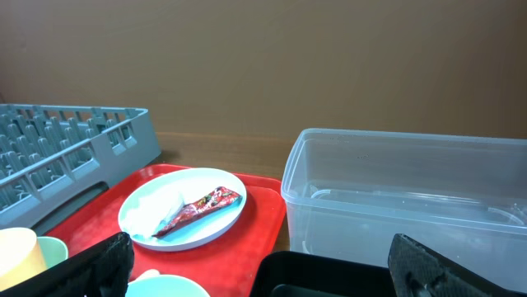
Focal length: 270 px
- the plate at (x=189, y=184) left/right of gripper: left
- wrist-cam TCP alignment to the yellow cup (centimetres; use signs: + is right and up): [-20, -11]
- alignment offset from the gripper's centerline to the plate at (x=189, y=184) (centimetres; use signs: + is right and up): [-13, -18]
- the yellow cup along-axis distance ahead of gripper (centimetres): 9
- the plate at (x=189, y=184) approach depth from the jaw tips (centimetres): 32
